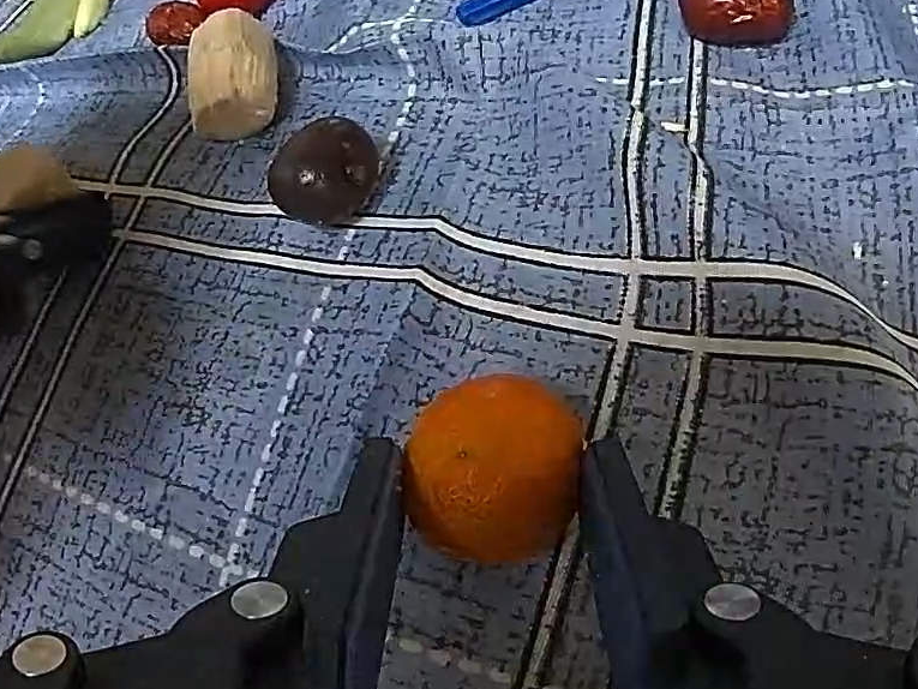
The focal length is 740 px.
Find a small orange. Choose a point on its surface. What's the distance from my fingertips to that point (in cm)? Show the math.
Where the fingertips would meet: at (488, 469), depth ≈ 12.9 cm
Small orange: at (491, 481), depth ≈ 10.7 cm
Ahead = object depth - fingertip depth = 10.7 - 12.9 = -2.2 cm
Right of the fingertips ≈ 0.0 cm
Down from the fingertips ≈ -0.4 cm
Straight-line distance = √(ahead² + right² + down²) = √((-2.2)² + 0.0² + (-0.4)²) = 2.2 cm
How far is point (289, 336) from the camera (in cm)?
16.3
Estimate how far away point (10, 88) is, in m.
0.251
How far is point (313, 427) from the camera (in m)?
0.147
